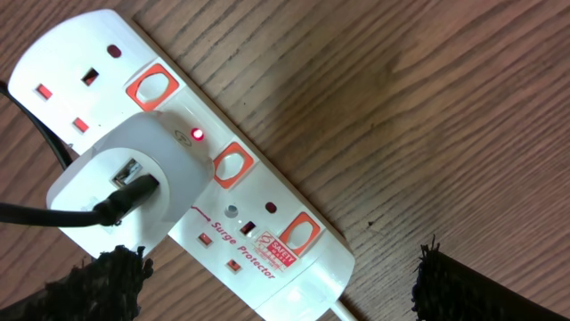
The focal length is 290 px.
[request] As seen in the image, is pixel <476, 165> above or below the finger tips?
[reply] In the image, pixel <476, 165> is above the finger tips.
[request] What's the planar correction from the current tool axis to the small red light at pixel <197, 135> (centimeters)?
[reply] It's 4.4cm left and 2.1cm up.
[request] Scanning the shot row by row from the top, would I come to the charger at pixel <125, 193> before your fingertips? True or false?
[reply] True.
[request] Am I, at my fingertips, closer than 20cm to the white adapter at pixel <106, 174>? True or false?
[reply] true
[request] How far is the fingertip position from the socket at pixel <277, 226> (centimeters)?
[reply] Roughly 6.4cm.
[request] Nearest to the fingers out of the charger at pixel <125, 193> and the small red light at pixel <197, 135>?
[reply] Looks like the charger.
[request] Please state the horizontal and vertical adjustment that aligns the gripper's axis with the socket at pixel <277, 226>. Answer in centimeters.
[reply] Shift 0.3cm left and 2.9cm down.
